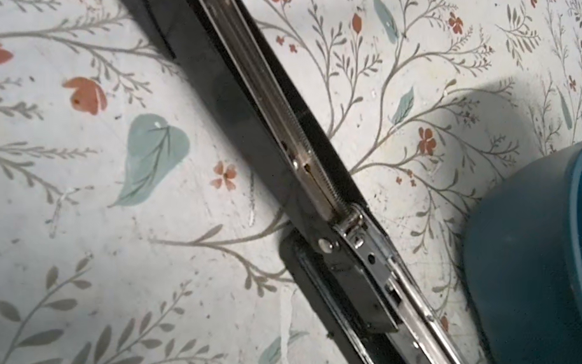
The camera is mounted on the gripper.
For this image, determine the depth of the long black stapler at (303, 156). (Unit: cm) ~15.1 cm
Next: the spot at pixel (203, 154) or the spot at pixel (158, 341), which is closer to the camera? the spot at pixel (158, 341)
Say how far the long black stapler at (303, 156) is from the spot at pixel (400, 139). (Unit: cm) ~9.2 cm
